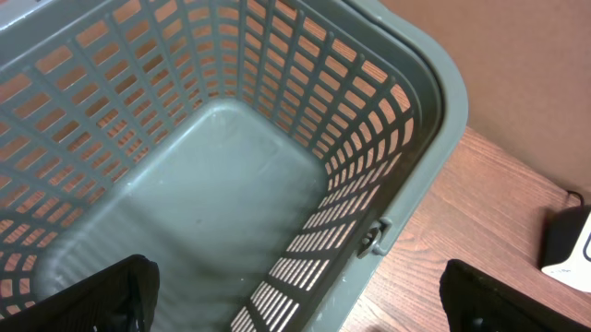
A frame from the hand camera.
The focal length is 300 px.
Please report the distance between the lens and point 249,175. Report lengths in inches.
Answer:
17.6
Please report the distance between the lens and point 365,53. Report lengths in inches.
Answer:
10.3
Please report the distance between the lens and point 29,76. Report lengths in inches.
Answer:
8.7
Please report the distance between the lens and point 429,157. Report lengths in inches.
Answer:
8.0
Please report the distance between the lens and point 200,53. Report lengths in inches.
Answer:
14.5
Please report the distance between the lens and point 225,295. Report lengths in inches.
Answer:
15.4
